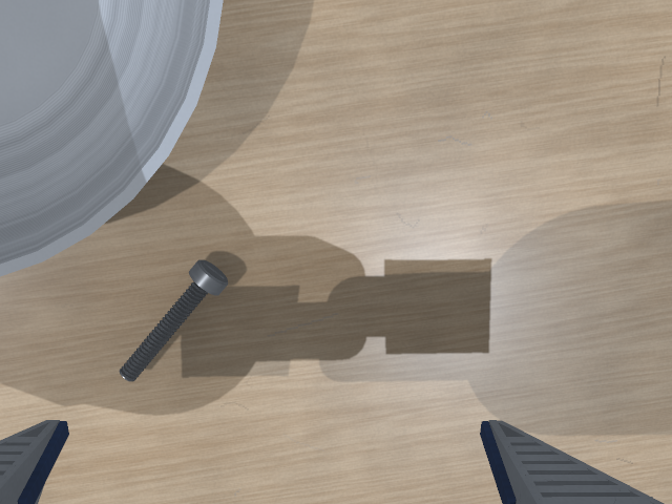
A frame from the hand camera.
Query: Between the spot at pixel (332,79) and the spot at pixel (437,491), which is further from where the shot was taken?
Result: The spot at pixel (437,491).
Query: How far is the spot at pixel (141,329) from where the picture was taken? Roughly is fine.
Result: Around 22 cm.
Query: Depth reading at the bolt located at (175,316)? Roughly is fine.
Result: Around 21 cm.
Query: In this picture, how far from the camera is the spot at pixel (667,177)? Roughly is fine.
Result: Around 21 cm.
Query: How far away does the spot at pixel (319,266) sit from the point where this was shot? Roughly is fine.
Result: Around 21 cm.
Query: Roughly how far is the bolt located at (175,316) from the spot at pixel (332,79) in the actual scene? Roughly is fine.
Result: Around 8 cm.
